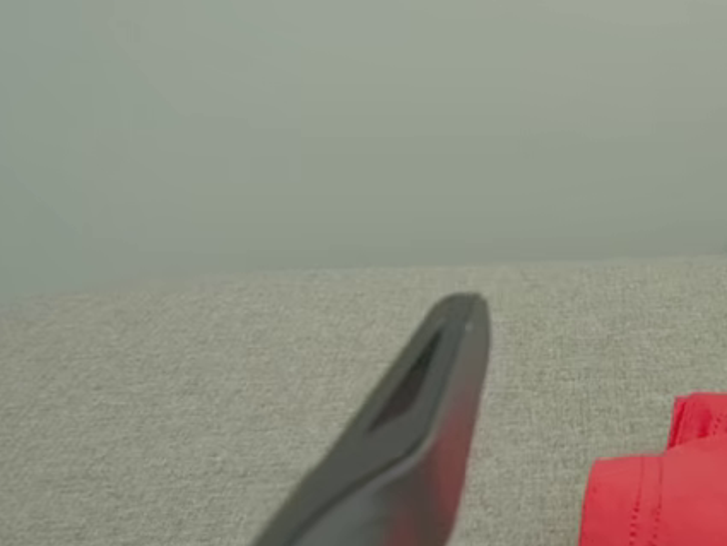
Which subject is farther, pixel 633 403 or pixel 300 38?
pixel 300 38

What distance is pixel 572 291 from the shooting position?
1.208 feet

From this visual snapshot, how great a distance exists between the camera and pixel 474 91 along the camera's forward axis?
66.2cm

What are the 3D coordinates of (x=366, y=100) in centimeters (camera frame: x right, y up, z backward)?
(0.5, 13.6, -68.6)

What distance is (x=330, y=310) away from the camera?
388 millimetres

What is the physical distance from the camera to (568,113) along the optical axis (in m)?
0.655

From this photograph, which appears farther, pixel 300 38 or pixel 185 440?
pixel 300 38

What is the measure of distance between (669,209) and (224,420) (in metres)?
0.475

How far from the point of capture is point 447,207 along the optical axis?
0.716 metres

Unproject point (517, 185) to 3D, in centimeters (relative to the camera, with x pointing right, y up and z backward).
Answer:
(12.6, 7.4, -69.4)

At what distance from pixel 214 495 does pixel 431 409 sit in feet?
0.704

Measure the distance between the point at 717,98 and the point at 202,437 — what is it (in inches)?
19.21

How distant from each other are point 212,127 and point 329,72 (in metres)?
0.106

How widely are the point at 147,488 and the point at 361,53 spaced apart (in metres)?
0.444

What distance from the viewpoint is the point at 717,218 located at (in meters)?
0.669

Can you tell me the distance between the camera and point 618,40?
0.618m

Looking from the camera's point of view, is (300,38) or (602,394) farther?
(300,38)

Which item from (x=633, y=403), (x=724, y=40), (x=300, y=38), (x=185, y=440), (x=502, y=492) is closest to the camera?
(x=502, y=492)

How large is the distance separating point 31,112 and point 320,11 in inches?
9.66

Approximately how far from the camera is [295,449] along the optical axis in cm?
30.0

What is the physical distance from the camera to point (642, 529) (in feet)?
0.600

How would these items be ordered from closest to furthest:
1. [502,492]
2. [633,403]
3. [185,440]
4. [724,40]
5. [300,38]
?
1. [502,492]
2. [633,403]
3. [185,440]
4. [724,40]
5. [300,38]

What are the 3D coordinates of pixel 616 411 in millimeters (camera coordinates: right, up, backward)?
(85, -48, -279)
